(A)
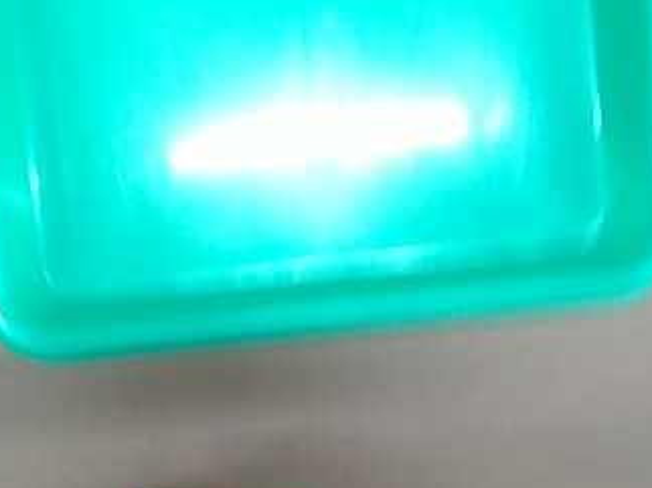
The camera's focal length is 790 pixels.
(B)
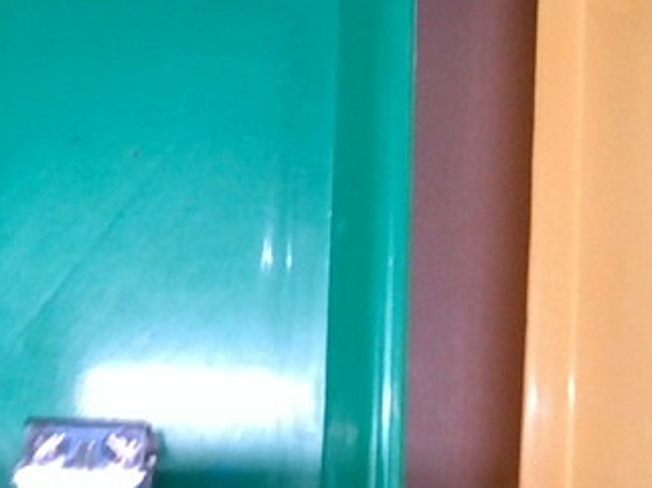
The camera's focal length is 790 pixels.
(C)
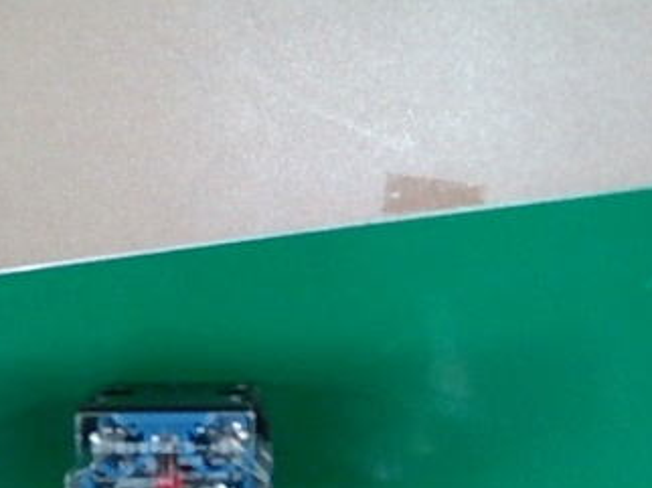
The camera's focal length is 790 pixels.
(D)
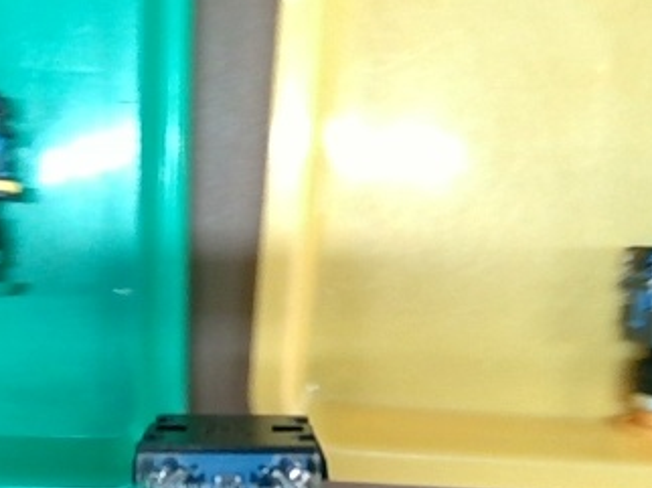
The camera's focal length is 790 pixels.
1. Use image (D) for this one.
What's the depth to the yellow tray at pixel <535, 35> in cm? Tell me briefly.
Estimated at 32.6 centimetres.
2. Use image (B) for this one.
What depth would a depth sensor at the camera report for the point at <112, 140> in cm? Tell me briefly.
Around 25.1 centimetres.
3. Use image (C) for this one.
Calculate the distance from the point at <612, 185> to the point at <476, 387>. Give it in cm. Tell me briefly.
My estimate is 10.0 centimetres.
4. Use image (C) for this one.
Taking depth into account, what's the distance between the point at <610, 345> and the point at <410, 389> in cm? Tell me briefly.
I get 4.2 centimetres.
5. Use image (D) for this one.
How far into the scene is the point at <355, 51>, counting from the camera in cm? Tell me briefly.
The point at <355, 51> sits about 31.8 centimetres away.
